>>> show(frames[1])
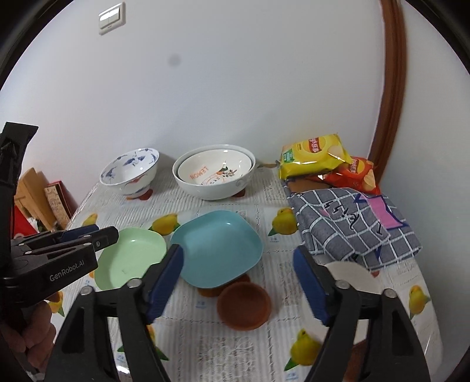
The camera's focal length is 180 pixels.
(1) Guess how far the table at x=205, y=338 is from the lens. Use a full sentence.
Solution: Relative to the camera, the table at x=205, y=338 sits at a depth of 7.6 inches.
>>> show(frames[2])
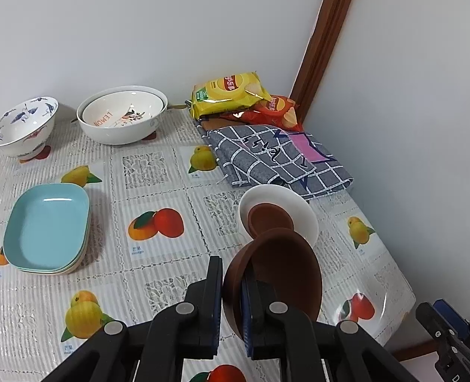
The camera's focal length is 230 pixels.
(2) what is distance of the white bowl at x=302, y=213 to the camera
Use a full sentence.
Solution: Measured from the camera, the white bowl at x=302, y=213 is 13.4 inches away.
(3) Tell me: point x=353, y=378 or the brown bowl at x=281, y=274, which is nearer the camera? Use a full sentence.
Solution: When point x=353, y=378 and the brown bowl at x=281, y=274 are compared by distance to the camera, the closer is point x=353, y=378.
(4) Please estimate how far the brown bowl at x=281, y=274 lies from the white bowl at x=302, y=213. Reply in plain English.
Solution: Straight-line distance, the brown bowl at x=281, y=274 to the white bowl at x=302, y=213: 8.8 inches.
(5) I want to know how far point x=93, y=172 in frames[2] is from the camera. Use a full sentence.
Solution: Relative to the camera, point x=93, y=172 in frames[2] sits at a depth of 13.7 inches.
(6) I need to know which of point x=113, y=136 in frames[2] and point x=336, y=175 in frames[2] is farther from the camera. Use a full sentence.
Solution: Between point x=113, y=136 in frames[2] and point x=336, y=175 in frames[2], the object deeper in the scene is point x=336, y=175 in frames[2].
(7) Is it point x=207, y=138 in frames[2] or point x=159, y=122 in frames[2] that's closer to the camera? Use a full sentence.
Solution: Between point x=207, y=138 in frames[2] and point x=159, y=122 in frames[2], the one more in the foreground is point x=159, y=122 in frames[2].
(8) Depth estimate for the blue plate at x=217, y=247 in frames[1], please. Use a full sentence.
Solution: Seen from the camera, the blue plate at x=217, y=247 in frames[1] lies at a depth of 12.1 inches.
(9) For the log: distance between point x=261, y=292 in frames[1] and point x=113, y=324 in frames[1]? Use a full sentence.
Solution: distance from point x=261, y=292 in frames[1] to point x=113, y=324 in frames[1] is roughly 9.9 inches
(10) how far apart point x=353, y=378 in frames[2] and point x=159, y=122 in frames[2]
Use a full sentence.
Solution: From point x=353, y=378 in frames[2] to point x=159, y=122 in frames[2] it is 17.9 inches.
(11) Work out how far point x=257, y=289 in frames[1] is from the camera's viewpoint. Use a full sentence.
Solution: Point x=257, y=289 in frames[1] has a depth from the camera of 8.9 inches.
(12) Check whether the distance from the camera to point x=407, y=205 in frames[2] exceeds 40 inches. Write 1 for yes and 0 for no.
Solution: 0
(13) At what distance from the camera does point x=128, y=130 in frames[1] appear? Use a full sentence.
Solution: Measured from the camera, point x=128, y=130 in frames[1] is 17.3 inches away.
